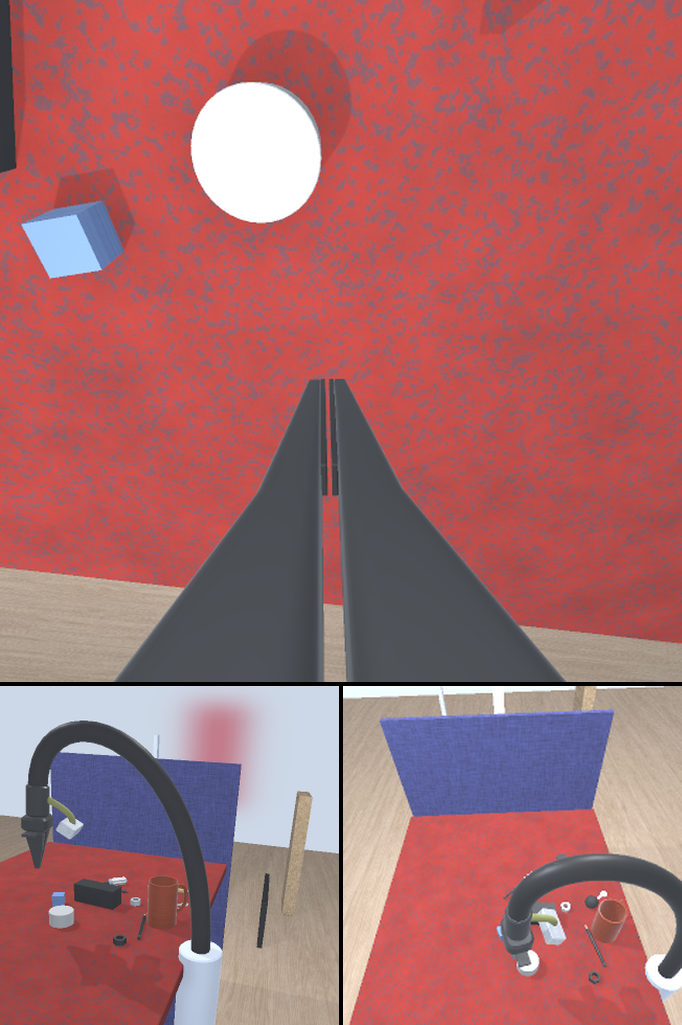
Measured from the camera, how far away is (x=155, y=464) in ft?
1.059

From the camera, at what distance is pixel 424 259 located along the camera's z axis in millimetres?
244

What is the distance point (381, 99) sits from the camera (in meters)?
0.200

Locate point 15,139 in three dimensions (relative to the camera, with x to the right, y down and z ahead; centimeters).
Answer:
(-16.3, -10.1, 20.0)

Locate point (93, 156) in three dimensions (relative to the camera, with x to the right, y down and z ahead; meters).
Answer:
(-0.126, -0.094, 0.206)

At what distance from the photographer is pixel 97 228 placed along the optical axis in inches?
8.23

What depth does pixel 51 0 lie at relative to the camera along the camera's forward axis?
173mm

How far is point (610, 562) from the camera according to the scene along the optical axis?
0.414m

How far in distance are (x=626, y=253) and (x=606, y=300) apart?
1.16 inches

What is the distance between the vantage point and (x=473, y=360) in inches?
11.13

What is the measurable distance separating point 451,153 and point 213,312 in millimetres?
161

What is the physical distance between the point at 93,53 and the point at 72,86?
19mm

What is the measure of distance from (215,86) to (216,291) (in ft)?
0.349

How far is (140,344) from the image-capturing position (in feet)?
0.868

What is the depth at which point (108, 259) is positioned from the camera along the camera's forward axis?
21.4 cm

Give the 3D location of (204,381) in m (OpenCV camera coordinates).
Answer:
(-0.095, 0.028, 0.283)

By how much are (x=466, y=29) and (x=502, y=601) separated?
50.0 cm
